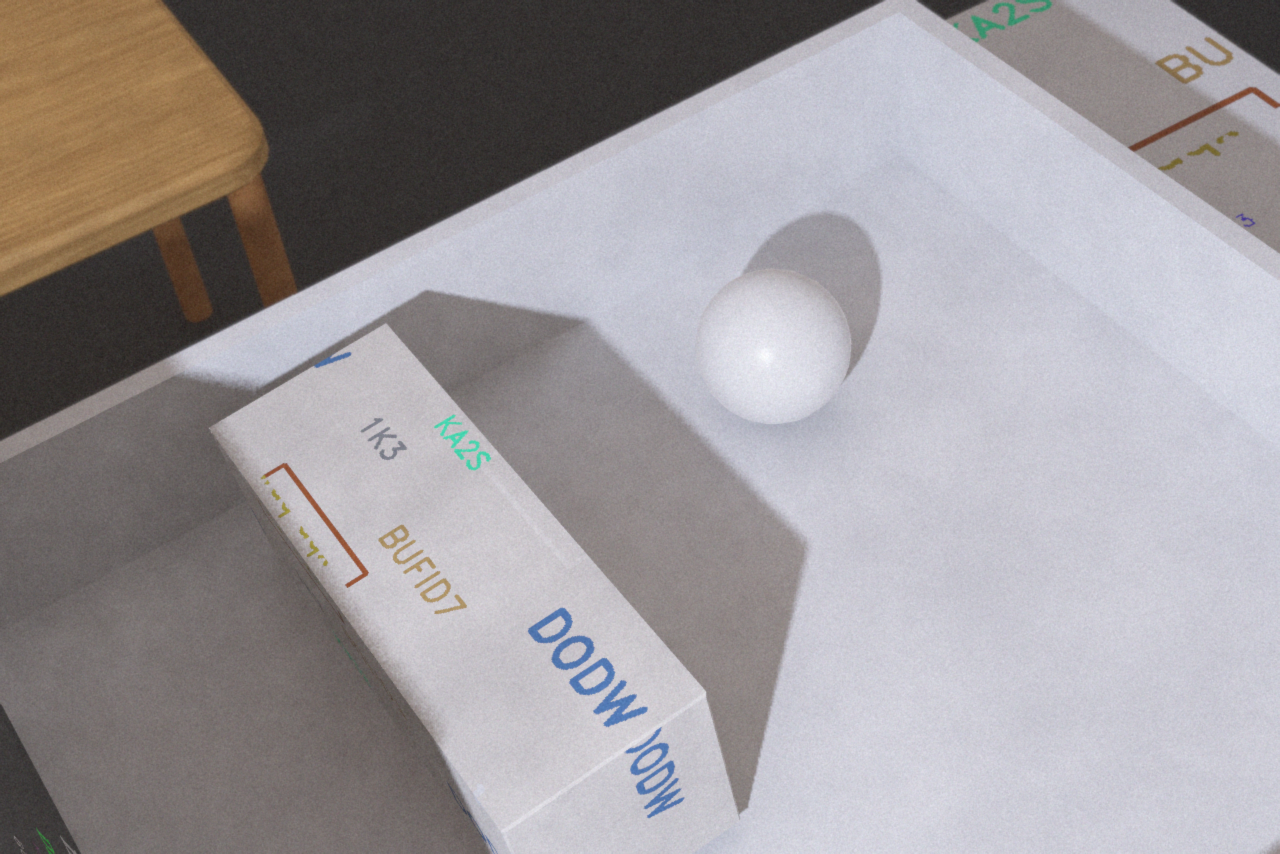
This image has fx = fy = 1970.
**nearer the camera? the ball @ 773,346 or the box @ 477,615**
box

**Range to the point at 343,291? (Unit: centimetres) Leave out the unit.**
70.1

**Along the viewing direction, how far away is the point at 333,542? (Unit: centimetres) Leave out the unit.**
61.7

